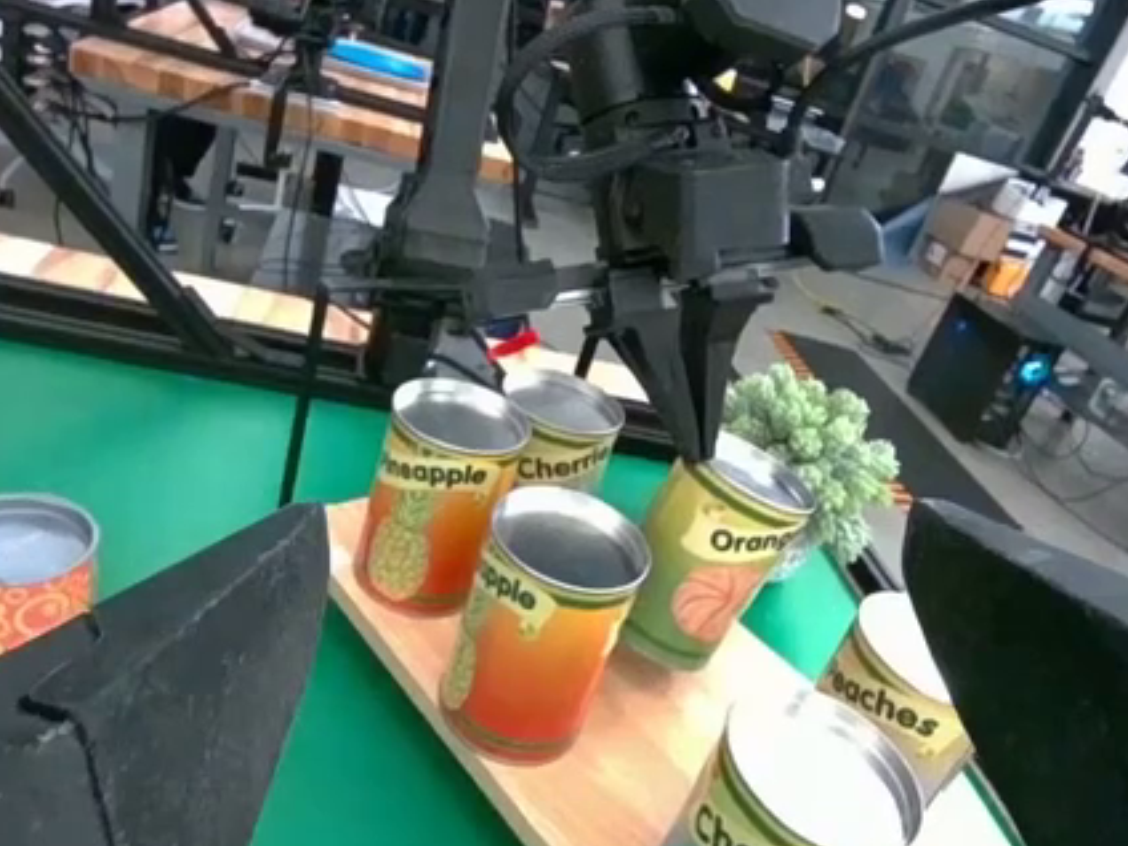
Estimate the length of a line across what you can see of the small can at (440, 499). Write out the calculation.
Real size ≈ 11.6 cm
Edges: (413, 613), (469, 383)
Apparent size = √((469 − 413)² + (613 − 383)²) = 237 px
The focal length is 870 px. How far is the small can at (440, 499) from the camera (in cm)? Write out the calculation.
Distance from the camera = focal length × real size / apparent size = 870 × 11.6 / 237 = 42.6 cm
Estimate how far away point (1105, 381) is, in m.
3.66
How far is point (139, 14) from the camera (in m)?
1.82
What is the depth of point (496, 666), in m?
0.35
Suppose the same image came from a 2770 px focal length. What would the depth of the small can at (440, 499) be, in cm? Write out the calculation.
Distance from the camera = focal length × real size / apparent size = 2770 × 11.6 / 237 = 135.6 cm
